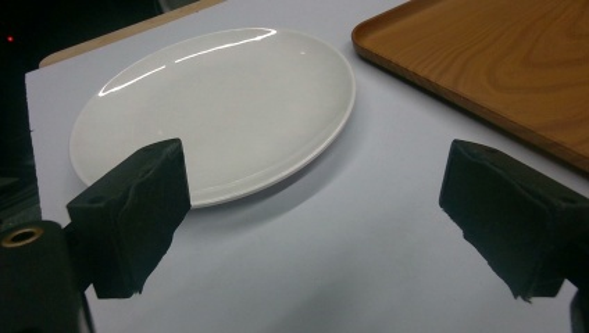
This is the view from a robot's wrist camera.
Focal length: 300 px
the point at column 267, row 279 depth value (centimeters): 13.8
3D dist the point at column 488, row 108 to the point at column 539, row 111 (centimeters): 3.0
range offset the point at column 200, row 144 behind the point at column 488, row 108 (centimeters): 2.9
